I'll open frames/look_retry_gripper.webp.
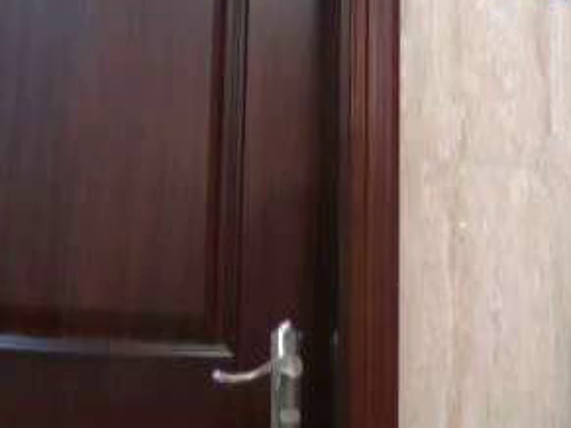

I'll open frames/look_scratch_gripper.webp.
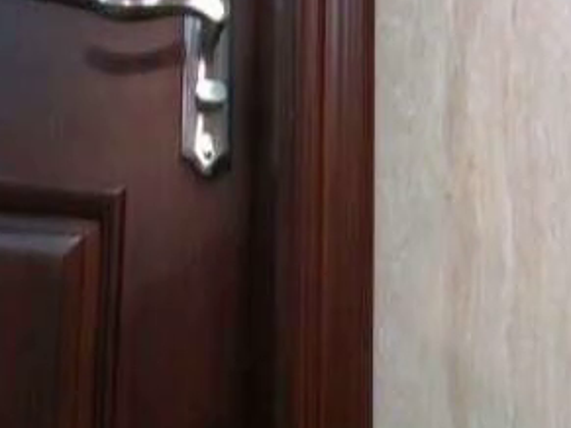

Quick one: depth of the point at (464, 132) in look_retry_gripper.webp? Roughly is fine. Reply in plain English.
Looking through the camera, the point at (464, 132) in look_retry_gripper.webp is about 86 cm away.
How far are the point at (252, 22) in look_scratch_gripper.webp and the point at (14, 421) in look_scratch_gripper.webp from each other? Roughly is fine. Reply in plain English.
The actual distance between the point at (252, 22) in look_scratch_gripper.webp and the point at (14, 421) in look_scratch_gripper.webp is close to 32 cm.
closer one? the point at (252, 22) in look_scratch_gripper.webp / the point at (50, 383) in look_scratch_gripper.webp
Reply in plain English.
Between the point at (50, 383) in look_scratch_gripper.webp and the point at (252, 22) in look_scratch_gripper.webp, the nearer to the camera turns out to be the point at (50, 383) in look_scratch_gripper.webp.
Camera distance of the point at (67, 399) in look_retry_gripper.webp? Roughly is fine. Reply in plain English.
The point at (67, 399) in look_retry_gripper.webp sits 79 cm from the camera.
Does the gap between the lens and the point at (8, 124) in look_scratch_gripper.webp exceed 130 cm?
no
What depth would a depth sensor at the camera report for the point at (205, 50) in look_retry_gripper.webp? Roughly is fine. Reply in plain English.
The point at (205, 50) in look_retry_gripper.webp sits 89 cm from the camera.
